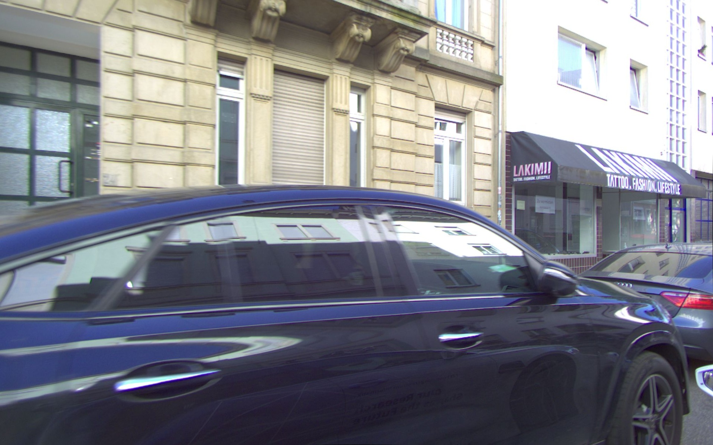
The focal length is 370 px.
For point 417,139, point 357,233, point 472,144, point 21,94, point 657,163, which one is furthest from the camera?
point 657,163

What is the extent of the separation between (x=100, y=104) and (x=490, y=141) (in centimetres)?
749

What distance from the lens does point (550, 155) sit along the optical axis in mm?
8009

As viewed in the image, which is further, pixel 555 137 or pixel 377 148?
pixel 555 137

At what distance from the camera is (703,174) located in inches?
625

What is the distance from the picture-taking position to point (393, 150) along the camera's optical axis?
699 cm

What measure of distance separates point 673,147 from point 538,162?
31.8 ft

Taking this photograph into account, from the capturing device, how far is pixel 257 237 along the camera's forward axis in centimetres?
132

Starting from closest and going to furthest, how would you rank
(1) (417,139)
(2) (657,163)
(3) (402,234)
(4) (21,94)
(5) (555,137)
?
(3) (402,234) → (4) (21,94) → (1) (417,139) → (5) (555,137) → (2) (657,163)

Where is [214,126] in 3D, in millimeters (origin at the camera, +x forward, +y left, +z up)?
(5664, 2234, 1475)

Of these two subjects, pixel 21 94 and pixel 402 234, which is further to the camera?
pixel 21 94

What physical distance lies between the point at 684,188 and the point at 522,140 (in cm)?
672

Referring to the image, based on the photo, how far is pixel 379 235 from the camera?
1.54m

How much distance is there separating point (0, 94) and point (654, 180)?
14.2 metres

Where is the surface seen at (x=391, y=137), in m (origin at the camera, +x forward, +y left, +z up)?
(6.89, -0.60, 1.60)

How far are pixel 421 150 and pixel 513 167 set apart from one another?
2.68 meters

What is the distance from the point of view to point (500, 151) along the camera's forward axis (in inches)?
342

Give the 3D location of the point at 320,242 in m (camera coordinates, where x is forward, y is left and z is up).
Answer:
(1.45, 0.16, -0.07)

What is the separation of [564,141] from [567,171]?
147 cm

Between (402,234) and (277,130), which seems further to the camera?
(277,130)

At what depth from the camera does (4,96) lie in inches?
209

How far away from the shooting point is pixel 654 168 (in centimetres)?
1072

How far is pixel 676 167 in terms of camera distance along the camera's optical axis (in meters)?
13.7
